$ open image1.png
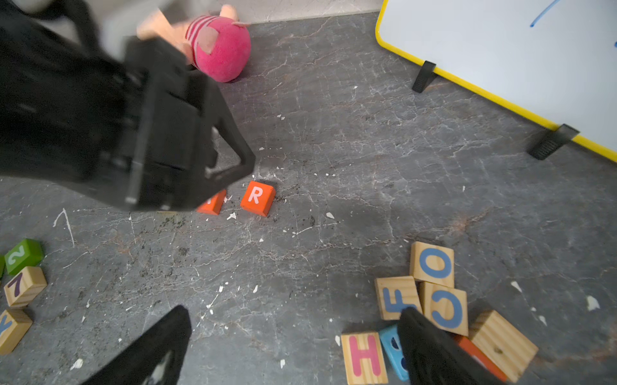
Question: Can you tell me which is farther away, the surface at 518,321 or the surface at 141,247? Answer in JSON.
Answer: {"answer": "surface at 141,247"}

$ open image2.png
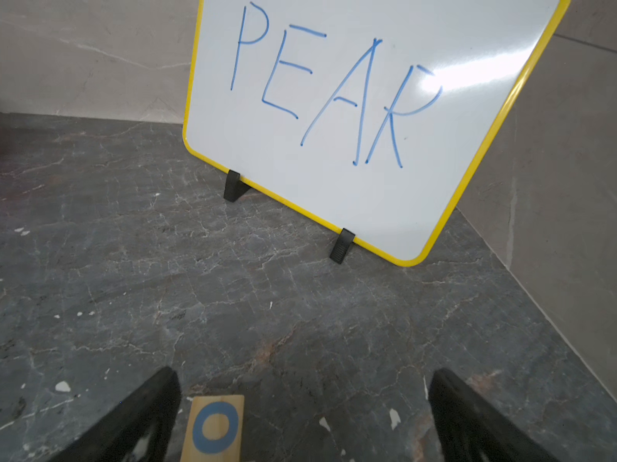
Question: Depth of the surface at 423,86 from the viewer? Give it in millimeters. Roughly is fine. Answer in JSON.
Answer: {"answer_mm": 202}

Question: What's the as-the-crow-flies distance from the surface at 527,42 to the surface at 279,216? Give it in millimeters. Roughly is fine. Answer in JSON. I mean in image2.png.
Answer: {"answer_mm": 234}

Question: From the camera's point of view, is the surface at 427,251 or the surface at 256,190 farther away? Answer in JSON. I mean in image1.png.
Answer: {"answer": "surface at 256,190"}

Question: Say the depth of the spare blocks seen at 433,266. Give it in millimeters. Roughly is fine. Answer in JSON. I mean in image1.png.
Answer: {"answer_mm": 181}

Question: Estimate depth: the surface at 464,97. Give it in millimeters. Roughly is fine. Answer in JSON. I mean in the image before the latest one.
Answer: {"answer_mm": 259}

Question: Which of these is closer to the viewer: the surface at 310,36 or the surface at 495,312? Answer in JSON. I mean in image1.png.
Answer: {"answer": "surface at 495,312"}

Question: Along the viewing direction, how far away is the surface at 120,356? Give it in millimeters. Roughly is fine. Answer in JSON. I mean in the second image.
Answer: {"answer_mm": 173}

